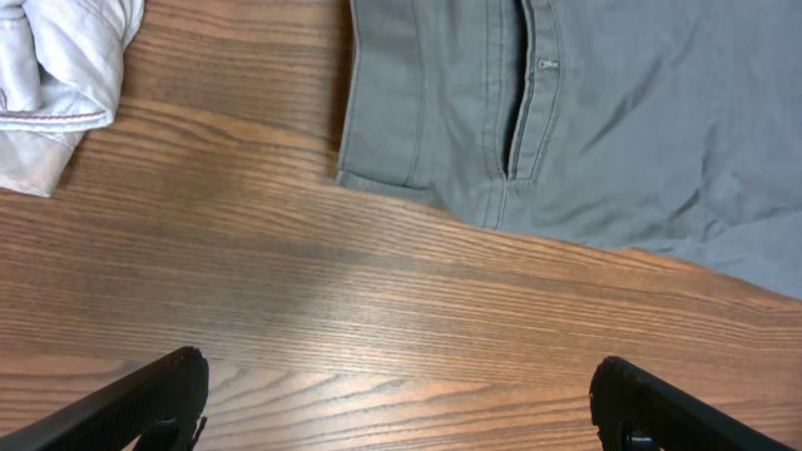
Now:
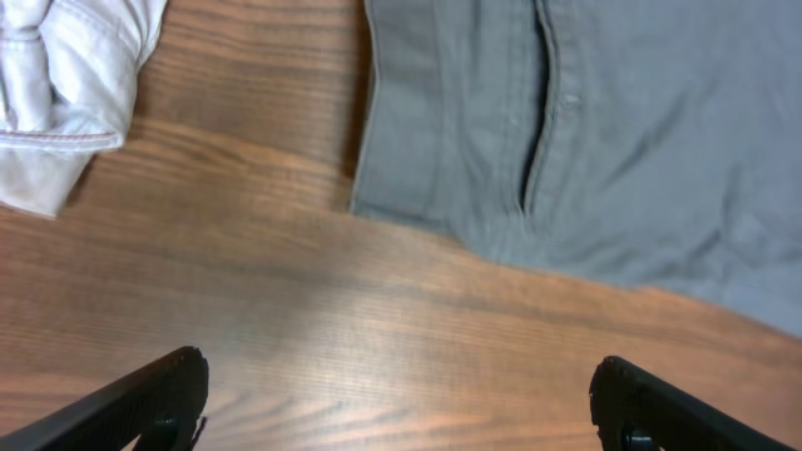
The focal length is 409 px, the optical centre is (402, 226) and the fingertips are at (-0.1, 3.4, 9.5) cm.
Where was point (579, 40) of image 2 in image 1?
[554, 5]
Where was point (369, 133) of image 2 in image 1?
[351, 101]
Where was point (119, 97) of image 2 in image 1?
[106, 75]
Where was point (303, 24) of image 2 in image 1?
[284, 1]
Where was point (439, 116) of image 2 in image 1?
[420, 82]
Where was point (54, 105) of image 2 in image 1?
[43, 86]
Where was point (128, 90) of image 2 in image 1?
[115, 69]
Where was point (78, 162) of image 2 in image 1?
[68, 142]
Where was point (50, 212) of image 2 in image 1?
[44, 193]
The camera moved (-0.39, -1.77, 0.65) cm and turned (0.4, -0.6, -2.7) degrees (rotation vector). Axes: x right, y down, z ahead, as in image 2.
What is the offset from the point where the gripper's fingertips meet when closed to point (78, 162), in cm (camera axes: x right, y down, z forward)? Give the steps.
Same point in image 1: (68, 142)
Lens distortion: small
With the camera's turn undone = (68, 142) rotated by (-0.4, 0.6, 2.7) degrees = (80, 130)
Shift in y = 130 - 162 = -32 px
Pixels from centre = 130 - 226 = -96 px
Depth = (focal length * move down - pixels from centre * move ahead) / shift = (409 * (-1.77) - (-96) * 0.65) / (-32) = (-723.93 - (-62.4)) / (-32) = -661.53 / (-32) = 20.7 cm
Right of the camera ~ -16.7 cm
Down from the camera ~ -3.3 cm
Offset = (right, down, depth) - fingertips = (-16.7, -3.3, 20.7) - (-0.1, 3.4, 9.5) = (-16.6, -6.7, 11.2) cm
Between the fingers? no
